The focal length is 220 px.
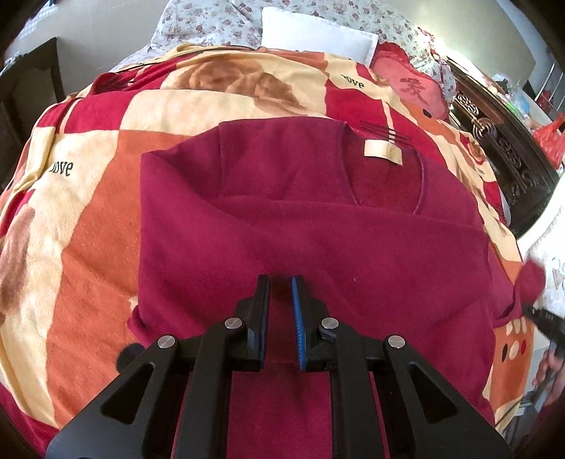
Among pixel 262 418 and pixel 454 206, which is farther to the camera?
pixel 454 206

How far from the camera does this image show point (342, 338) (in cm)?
6.9

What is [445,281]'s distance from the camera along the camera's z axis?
6.17 inches

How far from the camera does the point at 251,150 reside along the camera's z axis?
17.3cm

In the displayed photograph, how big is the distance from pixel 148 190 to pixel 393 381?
0.568 feet

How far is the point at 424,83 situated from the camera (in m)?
0.563

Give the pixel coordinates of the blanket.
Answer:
(88, 219)

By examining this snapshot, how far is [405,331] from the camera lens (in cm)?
13.4

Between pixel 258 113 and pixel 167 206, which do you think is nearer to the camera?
pixel 167 206

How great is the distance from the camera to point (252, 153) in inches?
6.84

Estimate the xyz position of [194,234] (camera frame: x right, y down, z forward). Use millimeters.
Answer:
(-53, 2, 128)

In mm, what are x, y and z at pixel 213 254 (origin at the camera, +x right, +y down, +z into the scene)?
(-40, 14, 127)

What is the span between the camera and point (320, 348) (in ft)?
0.229

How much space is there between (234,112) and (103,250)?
17.2cm

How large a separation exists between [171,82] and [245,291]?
28.8 cm

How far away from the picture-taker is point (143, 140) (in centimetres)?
16.9

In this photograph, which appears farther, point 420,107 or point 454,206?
point 420,107

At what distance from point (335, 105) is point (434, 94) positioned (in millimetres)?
652
